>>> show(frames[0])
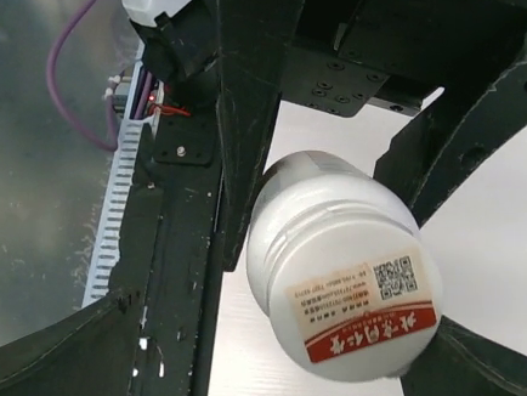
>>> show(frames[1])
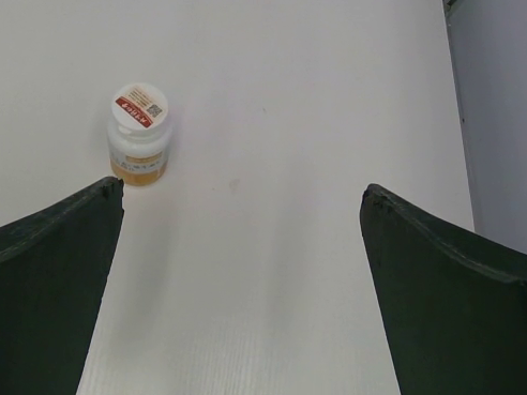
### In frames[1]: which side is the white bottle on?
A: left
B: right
A

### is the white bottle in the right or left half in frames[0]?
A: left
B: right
B

